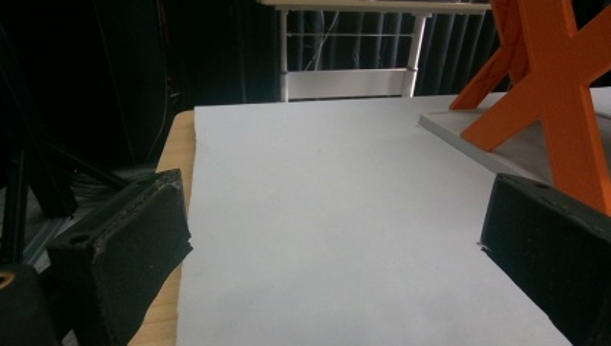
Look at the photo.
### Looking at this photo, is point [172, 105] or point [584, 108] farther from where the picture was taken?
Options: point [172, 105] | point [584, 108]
point [172, 105]

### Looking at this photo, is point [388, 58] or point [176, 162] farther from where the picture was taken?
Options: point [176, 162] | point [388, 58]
point [388, 58]

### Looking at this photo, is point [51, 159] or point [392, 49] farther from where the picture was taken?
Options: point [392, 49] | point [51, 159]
point [392, 49]

